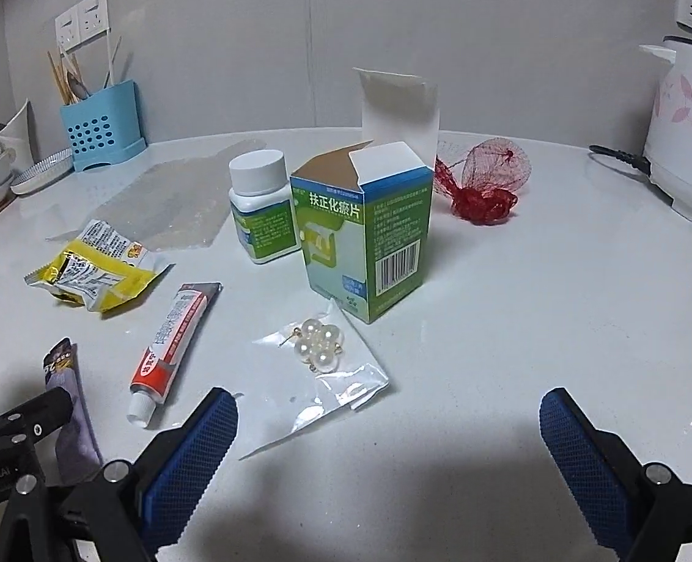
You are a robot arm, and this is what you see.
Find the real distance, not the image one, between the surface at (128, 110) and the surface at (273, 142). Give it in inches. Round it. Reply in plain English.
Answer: It comes to 11 inches.
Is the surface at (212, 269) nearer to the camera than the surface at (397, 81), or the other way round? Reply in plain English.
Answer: The surface at (397, 81), it seems.
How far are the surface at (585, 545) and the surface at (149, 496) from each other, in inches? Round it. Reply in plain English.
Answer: The distance is about 6 inches.
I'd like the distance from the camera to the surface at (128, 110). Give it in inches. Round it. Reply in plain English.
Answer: 20 inches.
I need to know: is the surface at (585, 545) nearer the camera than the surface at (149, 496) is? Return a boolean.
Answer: False
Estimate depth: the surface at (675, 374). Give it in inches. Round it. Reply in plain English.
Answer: It's 6 inches away.
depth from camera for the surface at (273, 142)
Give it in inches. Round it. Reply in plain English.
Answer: 19 inches.
